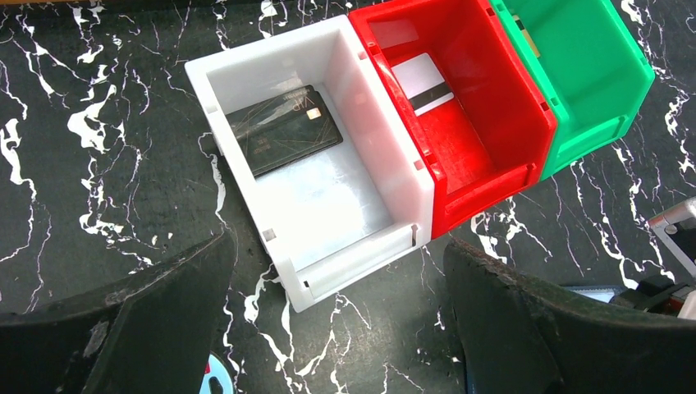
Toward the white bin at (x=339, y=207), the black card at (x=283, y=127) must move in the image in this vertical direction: down.
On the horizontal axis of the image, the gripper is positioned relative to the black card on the right.
